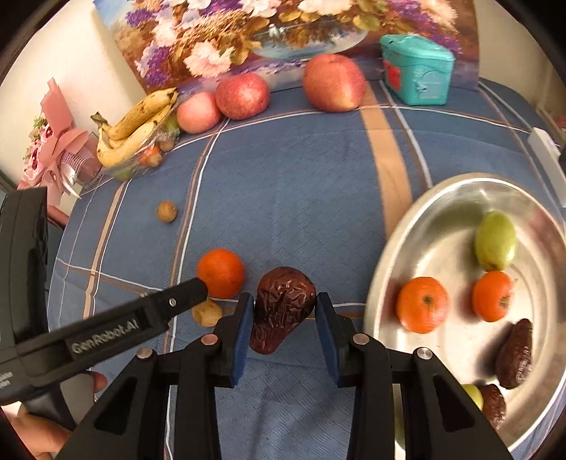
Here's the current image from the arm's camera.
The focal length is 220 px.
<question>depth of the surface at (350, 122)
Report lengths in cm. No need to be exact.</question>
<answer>~20 cm.</answer>
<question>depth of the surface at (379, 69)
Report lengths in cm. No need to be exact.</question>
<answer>~22 cm.</answer>
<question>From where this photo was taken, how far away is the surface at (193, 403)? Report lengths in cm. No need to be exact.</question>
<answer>~5 cm.</answer>
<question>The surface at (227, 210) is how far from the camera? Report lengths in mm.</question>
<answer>~207 mm.</answer>
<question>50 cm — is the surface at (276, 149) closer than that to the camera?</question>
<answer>Yes.</answer>
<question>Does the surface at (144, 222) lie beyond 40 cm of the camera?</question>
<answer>No.</answer>
